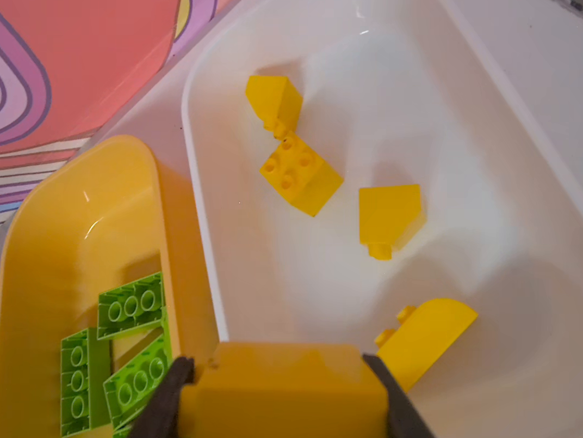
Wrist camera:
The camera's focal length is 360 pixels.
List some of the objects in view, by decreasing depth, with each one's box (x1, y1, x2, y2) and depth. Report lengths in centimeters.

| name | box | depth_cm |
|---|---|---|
| green toy block | [60, 327, 111, 437] | 27.8 |
| green toy block | [97, 272, 165, 339] | 26.6 |
| green toy block | [104, 330, 172, 429] | 26.1 |

